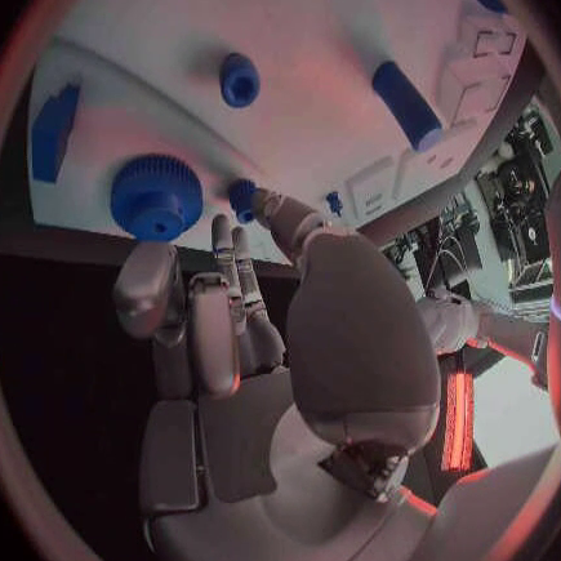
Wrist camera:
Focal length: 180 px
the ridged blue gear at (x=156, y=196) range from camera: 79 millimeters
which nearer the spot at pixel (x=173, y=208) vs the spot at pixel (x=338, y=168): the spot at pixel (x=173, y=208)
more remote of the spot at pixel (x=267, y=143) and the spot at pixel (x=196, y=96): the spot at pixel (x=267, y=143)
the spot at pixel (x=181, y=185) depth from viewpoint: 85 millimeters
